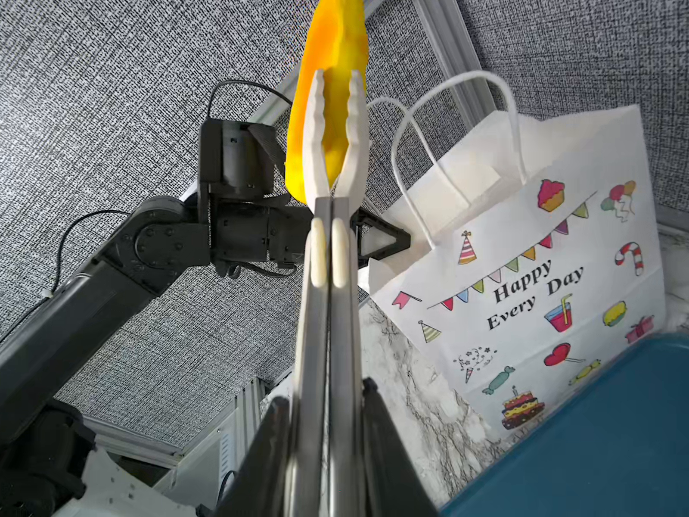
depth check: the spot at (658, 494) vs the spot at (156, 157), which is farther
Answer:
the spot at (156, 157)
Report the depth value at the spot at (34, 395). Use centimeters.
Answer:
22.2 cm
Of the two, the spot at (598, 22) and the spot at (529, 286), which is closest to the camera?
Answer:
the spot at (529, 286)
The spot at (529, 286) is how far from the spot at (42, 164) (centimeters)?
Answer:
63.6 cm
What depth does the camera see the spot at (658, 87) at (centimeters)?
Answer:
34.7 cm
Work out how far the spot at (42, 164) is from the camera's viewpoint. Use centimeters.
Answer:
39.1 cm
